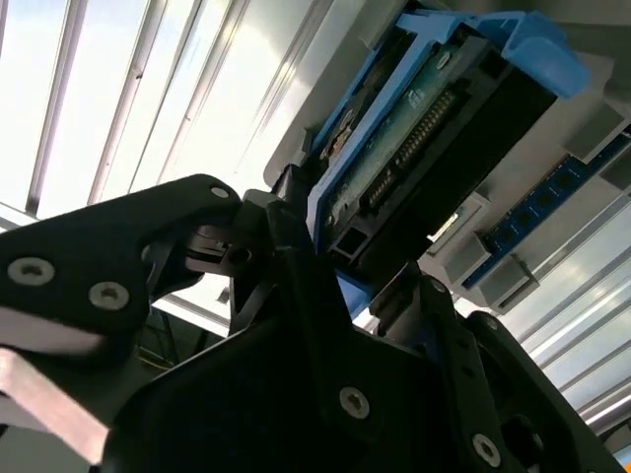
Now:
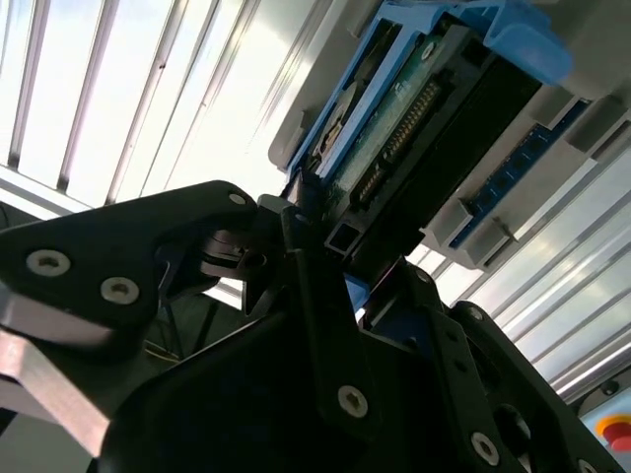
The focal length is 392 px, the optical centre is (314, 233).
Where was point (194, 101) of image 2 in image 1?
[177, 112]
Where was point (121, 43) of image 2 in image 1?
[92, 49]
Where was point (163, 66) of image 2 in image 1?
[140, 76]
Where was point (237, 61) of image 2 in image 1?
[225, 69]
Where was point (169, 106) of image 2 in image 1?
[148, 120]
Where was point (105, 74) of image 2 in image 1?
[74, 84]
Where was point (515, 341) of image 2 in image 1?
hidden
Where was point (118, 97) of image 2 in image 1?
[91, 109]
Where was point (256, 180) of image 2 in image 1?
hidden
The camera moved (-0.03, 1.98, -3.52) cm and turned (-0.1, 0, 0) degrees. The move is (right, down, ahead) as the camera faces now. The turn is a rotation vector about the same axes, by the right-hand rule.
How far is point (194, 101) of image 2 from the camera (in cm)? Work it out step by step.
Match in image 1: (177, 112)
Lens distortion: small
With the camera's turn undone = (177, 112) rotated by (0.1, 0, 0) degrees = (177, 111)
Disparity in x = 177 - 194 = -17 px
Pixels from centre = 177 - 314 = -137 px
Depth = (focal length * move right - pixels from centre * move ahead) / disparity = (392 * (-0.03) - (-137) * (-3.52)) / (-17) = (-11.76 - 482.24) / (-17) = -494 / (-17) = 29.1 cm
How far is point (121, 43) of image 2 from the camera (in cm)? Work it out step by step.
Match in image 1: (92, 49)
Lens distortion: small
With the camera's turn undone = (92, 49) rotated by (0.1, 0, 0) degrees = (92, 48)
Disparity in x = 92 - 121 = -29 px
Pixels from centre = 92 - 314 = -222 px
Depth = (focal length * move right - pixels from centre * move ahead) / disparity = (392 * (-0.03) - (-222) * (-3.52)) / (-29) = (-11.76 - 781.44) / (-29) = -793.2 / (-29) = 27.4 cm
